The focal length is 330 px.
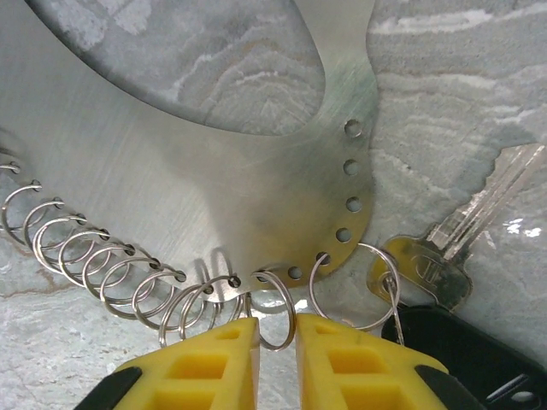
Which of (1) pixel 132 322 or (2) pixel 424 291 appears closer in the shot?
(2) pixel 424 291

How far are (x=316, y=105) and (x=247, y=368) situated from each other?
0.207ft

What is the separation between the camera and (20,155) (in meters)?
0.11

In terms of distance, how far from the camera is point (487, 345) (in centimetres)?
8.8

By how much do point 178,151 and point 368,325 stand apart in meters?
0.08

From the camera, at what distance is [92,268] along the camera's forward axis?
0.12 m

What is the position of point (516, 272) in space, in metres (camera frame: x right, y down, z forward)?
(0.061, 0.017, 0.084)

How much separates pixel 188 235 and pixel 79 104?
0.05m

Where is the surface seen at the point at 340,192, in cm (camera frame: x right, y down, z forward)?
(1.8, -0.3, 8.9)

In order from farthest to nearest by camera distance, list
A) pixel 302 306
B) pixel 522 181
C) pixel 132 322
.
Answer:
pixel 132 322 → pixel 302 306 → pixel 522 181

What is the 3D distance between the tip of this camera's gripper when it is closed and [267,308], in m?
0.01

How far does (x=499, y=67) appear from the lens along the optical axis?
0.237 ft

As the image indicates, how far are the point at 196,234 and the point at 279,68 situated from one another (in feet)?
0.18

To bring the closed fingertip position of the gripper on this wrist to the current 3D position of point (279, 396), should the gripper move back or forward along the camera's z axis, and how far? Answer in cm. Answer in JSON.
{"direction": "forward", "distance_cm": 2.3}

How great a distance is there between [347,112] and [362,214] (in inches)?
1.07

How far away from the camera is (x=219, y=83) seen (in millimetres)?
89

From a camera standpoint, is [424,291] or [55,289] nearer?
[424,291]

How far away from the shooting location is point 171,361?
0.07 m

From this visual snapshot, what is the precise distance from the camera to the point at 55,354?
0.14m

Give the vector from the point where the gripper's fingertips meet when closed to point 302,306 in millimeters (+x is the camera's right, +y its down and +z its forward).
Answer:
(7, -4, 10)

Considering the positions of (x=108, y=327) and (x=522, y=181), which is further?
(x=108, y=327)

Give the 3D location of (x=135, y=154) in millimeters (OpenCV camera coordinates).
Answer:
(-43, -16, 102)

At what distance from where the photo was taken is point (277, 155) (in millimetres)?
91

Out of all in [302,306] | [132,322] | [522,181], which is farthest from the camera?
[132,322]

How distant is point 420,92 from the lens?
0.255 ft

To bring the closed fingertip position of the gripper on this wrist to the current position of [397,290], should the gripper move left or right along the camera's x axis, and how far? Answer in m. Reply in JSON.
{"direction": "right", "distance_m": 0.034}

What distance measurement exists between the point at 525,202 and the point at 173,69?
95 millimetres
